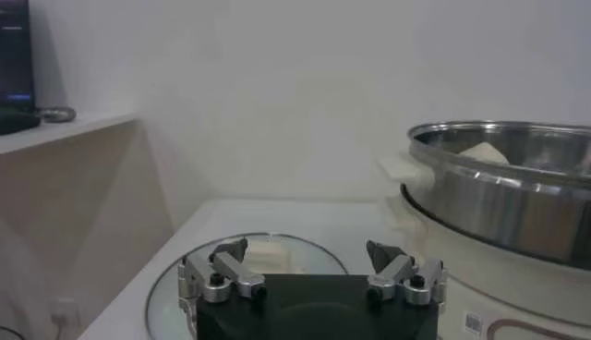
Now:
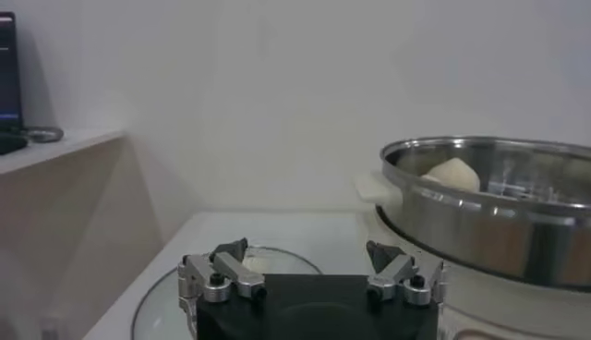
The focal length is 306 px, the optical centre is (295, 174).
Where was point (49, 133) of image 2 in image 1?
[61, 113]
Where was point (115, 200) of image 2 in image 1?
[126, 186]
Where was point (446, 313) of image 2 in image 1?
[478, 300]
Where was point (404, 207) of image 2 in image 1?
[435, 186]
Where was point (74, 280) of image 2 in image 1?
[84, 265]
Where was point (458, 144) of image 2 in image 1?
[489, 129]
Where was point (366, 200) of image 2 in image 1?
[394, 179]
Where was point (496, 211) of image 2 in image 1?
[539, 188]
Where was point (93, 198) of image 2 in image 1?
[104, 183]
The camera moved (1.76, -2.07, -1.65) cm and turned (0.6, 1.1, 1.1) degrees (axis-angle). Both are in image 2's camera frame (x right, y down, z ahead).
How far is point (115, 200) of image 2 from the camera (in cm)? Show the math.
In image 1: (126, 186)
Lens distortion: small
Corrected for the turn = (126, 186) rotated by (-0.6, -1.1, -1.1) degrees = (118, 193)
Disparity in y = 193 - 200 = -7 px, too small to triangulate
Depth by eye ~ 76.8 cm
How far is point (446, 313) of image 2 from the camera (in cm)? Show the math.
In image 1: (478, 300)
Lens distortion: small
Corrected for the turn = (478, 300) rotated by (-0.6, -1.1, -1.1) degrees = (473, 299)
Disparity in x = 473 - 446 = 27 px
Pixels from centre = 473 - 295 = 178 px
Depth = (focal length * move right - pixels from centre * move ahead) / disparity = (306 * 1.76 - 178 * (-1.65)) / 27 = (538.56 - (-293.7)) / 27 = 832.26 / 27 = 30.8 cm
